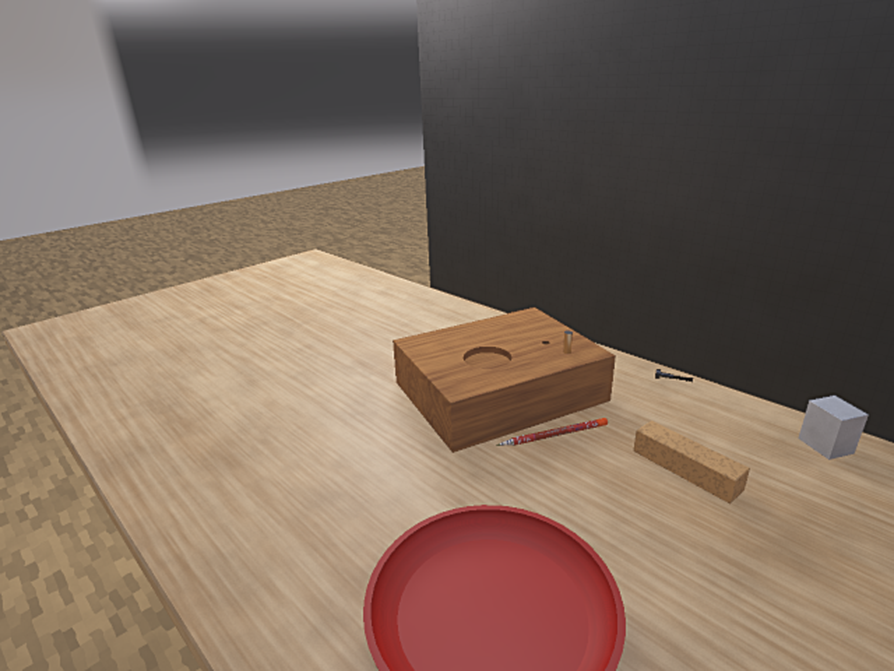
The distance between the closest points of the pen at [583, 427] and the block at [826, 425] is 17.6cm.
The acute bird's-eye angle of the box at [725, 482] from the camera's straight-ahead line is 38 deg.
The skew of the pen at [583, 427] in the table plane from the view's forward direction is 74 deg.
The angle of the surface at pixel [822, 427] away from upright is 0 deg.
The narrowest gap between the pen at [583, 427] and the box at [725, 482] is 4.1cm.
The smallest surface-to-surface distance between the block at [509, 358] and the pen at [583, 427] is 1.3cm.
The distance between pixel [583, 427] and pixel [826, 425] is 21.2cm.
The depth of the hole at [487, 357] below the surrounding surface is 0.8cm.
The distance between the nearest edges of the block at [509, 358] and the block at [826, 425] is 17.5cm.
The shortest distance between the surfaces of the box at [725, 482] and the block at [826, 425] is 10.1cm.
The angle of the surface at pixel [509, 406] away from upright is 0 deg.
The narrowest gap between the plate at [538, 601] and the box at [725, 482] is 13.6cm.
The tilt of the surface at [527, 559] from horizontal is 0 deg.
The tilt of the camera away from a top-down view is 64 deg.
